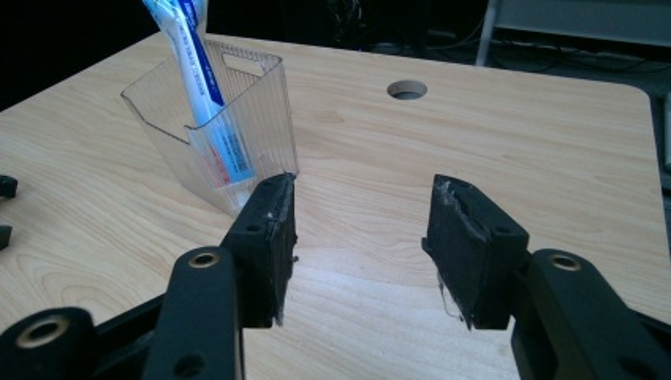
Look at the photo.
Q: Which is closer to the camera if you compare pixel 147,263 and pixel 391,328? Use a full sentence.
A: For pixel 147,263 versus pixel 391,328, closer to the camera is pixel 391,328.
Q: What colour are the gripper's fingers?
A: Black
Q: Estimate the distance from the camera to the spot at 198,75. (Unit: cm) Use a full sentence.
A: Measured from the camera, the spot at 198,75 is 27 cm away.
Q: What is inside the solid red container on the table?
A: The container is clear, not red; it holds a blue-and-white packaged item.
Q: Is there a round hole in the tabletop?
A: Yes, there is a round hole near the far edge of the table.
